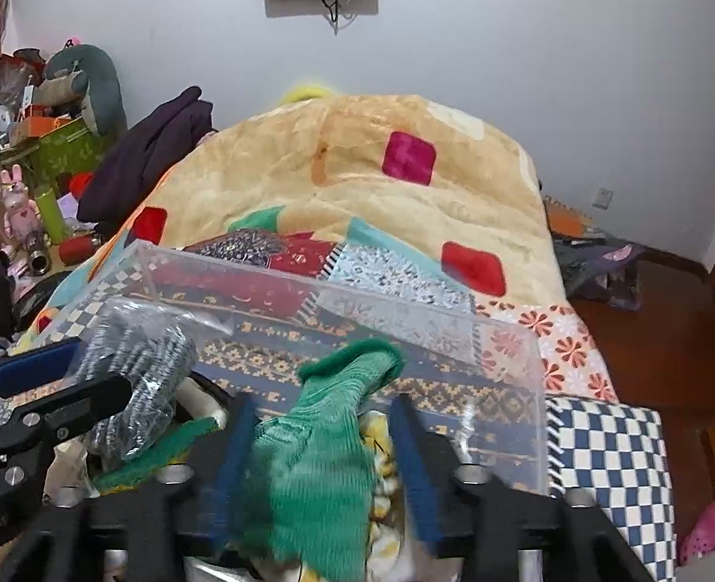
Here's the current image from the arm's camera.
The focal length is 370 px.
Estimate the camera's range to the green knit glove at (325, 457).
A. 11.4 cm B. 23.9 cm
A
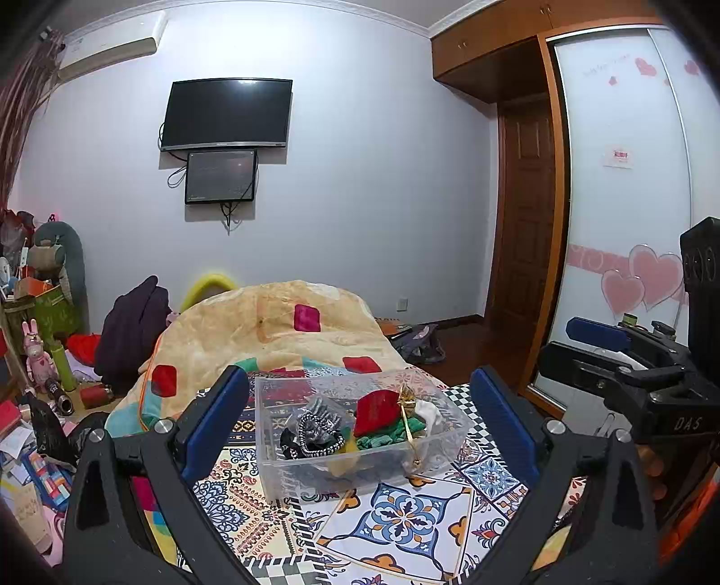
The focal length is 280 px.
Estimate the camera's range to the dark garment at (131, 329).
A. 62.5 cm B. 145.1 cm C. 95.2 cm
A
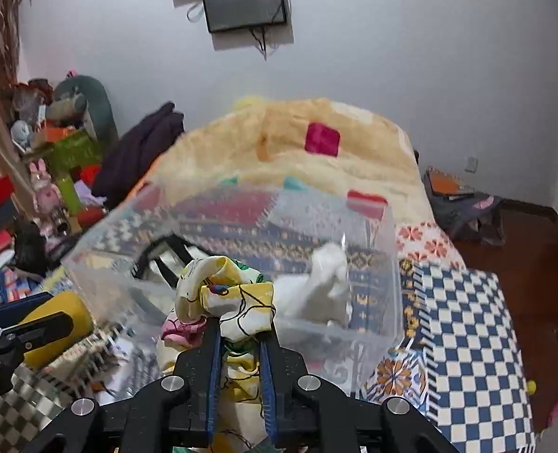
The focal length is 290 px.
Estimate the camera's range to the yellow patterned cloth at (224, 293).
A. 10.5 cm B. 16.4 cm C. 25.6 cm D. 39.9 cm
A
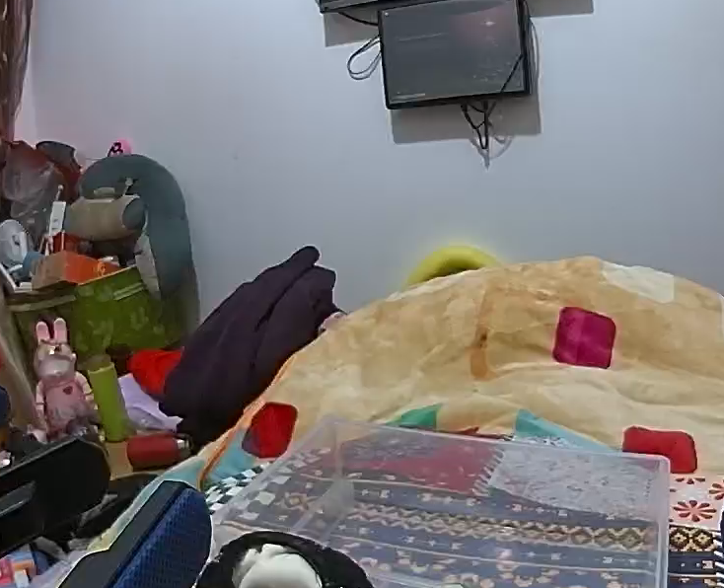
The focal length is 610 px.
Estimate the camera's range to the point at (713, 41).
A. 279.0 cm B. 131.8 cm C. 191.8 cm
B
